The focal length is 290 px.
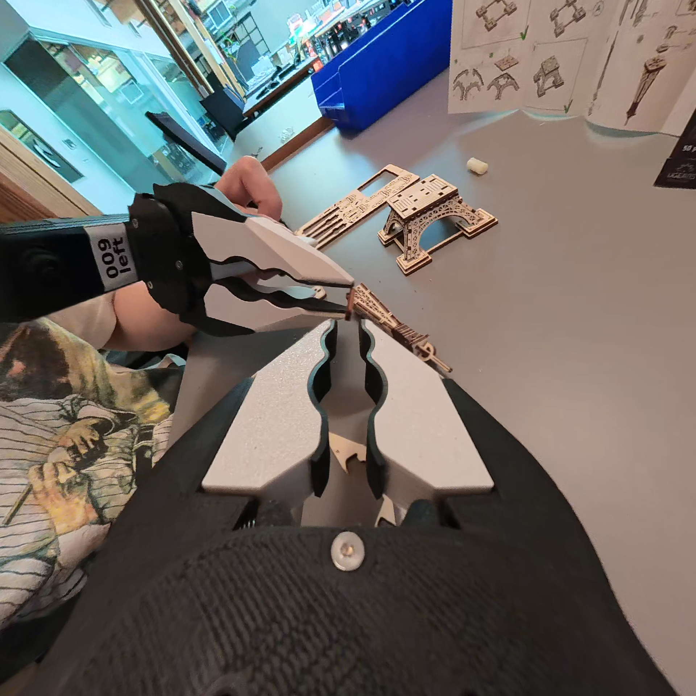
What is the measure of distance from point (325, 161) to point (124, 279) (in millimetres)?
502

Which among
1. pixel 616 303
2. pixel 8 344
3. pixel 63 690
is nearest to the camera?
pixel 63 690

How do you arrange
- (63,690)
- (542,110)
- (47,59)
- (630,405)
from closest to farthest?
(63,690) < (630,405) < (542,110) < (47,59)

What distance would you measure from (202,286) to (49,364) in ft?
0.614

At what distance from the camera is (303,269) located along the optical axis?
0.150 m

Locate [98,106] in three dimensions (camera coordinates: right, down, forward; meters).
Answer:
(-3.285, -3.175, 3.843)

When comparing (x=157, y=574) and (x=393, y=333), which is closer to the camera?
(x=157, y=574)

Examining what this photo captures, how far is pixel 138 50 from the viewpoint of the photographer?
4296 millimetres

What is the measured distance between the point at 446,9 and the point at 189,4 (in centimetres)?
640.4

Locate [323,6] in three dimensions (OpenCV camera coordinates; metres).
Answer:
(-0.367, -5.193, 4.443)

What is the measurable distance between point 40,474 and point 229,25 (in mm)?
6879

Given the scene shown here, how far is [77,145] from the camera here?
372.5 cm

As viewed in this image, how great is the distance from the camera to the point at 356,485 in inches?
6.54

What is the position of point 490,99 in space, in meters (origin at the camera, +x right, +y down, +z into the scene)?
(0.167, -0.292, 0.343)

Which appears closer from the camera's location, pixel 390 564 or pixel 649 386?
pixel 390 564

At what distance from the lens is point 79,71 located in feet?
12.252

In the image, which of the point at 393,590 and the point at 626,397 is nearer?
the point at 393,590

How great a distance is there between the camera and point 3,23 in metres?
3.022

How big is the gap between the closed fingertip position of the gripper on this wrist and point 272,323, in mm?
49

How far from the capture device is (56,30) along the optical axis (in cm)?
336.6

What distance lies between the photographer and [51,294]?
0.499 feet

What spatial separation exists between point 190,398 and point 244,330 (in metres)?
0.165

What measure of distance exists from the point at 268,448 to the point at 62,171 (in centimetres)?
517.2

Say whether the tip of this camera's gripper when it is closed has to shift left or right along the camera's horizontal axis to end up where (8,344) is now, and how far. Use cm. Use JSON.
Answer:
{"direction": "left", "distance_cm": 27.4}

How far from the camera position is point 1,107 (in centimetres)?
303.6

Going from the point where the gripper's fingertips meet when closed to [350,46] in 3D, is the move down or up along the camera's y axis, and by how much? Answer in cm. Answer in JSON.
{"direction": "up", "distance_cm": 64.9}

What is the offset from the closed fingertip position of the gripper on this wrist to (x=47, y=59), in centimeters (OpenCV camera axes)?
(-356.7, -341.1, 331.1)
